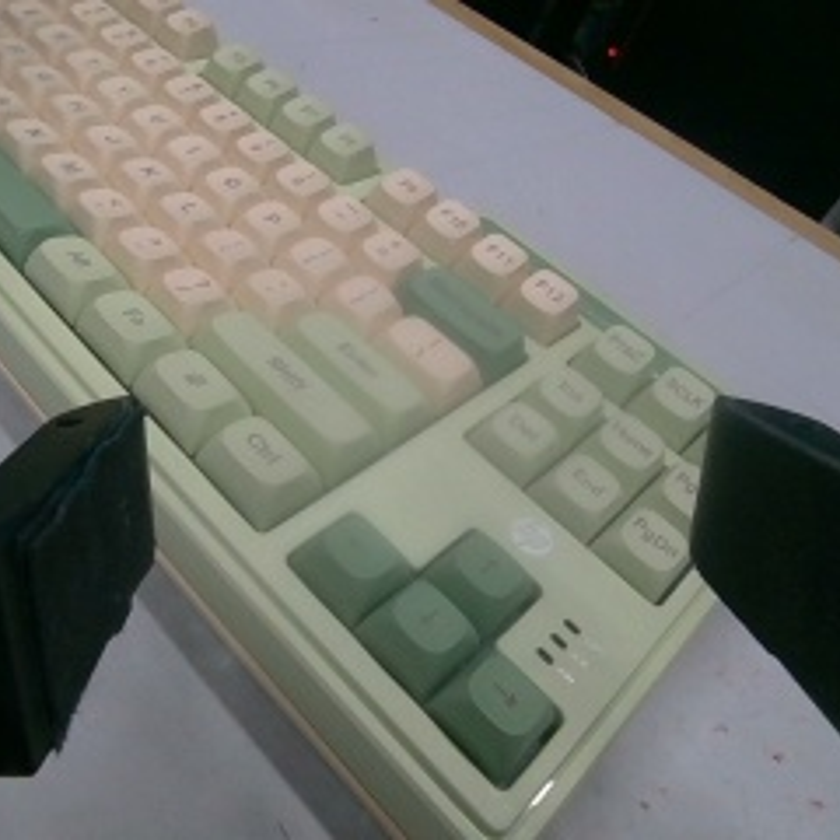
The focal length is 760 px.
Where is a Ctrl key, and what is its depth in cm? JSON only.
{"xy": [253, 463], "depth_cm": 15.6}
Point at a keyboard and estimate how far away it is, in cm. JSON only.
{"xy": [428, 425], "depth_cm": 18.4}
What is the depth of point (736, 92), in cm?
159.6
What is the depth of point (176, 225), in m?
0.20
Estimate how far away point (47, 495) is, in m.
0.07
